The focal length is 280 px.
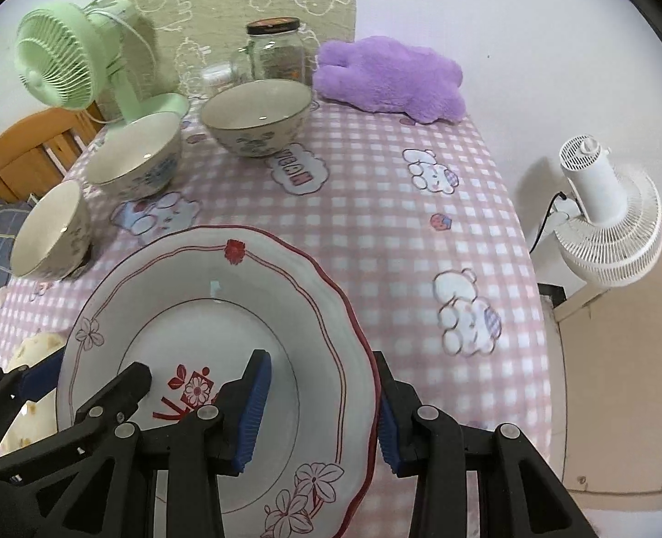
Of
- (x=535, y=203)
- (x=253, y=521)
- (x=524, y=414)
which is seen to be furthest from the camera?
(x=535, y=203)

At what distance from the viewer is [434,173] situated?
1.001ft

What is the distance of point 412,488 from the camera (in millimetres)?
152

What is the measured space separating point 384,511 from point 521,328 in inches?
7.65

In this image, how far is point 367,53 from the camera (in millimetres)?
312

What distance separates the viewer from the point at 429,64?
304 millimetres

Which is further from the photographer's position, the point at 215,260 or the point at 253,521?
the point at 215,260

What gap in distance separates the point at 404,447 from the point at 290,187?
0.868 feet

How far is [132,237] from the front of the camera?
9.89 inches

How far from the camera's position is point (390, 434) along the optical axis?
0.239 ft

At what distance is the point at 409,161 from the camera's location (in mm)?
314

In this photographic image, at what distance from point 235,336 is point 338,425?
2.61 inches

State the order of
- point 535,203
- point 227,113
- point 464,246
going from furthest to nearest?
point 535,203 > point 227,113 > point 464,246

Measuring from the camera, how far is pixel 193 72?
0.382 meters

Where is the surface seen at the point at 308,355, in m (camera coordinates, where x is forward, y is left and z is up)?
(0.104, 0.008, -0.033)

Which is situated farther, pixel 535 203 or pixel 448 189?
pixel 535 203

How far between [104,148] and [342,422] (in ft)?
1.231

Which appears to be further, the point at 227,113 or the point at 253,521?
the point at 227,113

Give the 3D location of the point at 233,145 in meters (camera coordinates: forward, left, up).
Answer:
(0.255, 0.097, 0.126)

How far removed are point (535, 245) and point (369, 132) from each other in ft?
1.410

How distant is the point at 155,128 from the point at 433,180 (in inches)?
13.16

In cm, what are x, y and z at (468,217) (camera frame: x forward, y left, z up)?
(27.5, -14.7, 5.7)

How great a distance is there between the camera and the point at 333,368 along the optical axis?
9.5 centimetres
